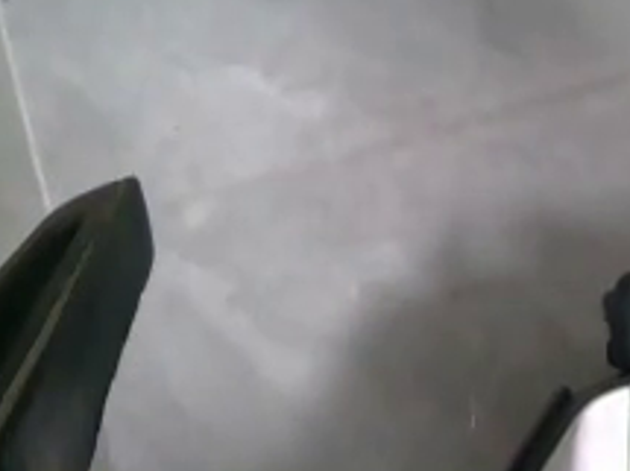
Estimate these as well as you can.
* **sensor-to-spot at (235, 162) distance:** 0.761 m.
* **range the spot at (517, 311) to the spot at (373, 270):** 0.116 m.
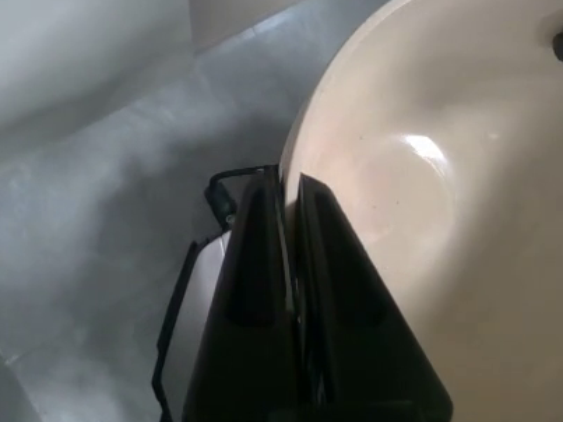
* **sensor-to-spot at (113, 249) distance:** 0.645 m.
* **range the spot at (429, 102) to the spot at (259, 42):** 0.532 m.
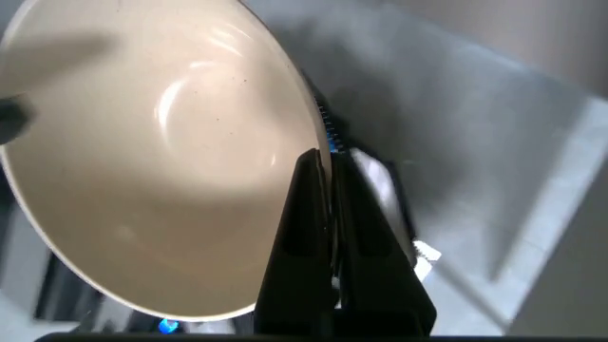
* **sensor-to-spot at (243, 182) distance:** 0.194 m.
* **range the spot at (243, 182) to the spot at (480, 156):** 0.528 m.
